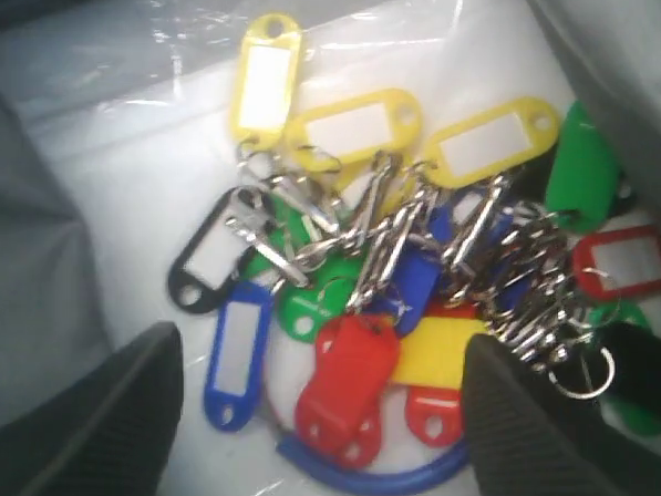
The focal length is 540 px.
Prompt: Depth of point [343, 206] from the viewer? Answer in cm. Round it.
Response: 19 centimeters

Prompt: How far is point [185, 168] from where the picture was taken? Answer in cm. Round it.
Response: 19 centimeters

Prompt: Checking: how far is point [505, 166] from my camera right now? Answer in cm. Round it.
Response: 18 centimeters

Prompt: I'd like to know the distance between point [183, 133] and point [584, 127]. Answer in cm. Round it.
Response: 14 centimeters

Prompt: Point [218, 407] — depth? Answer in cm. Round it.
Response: 18 centimeters

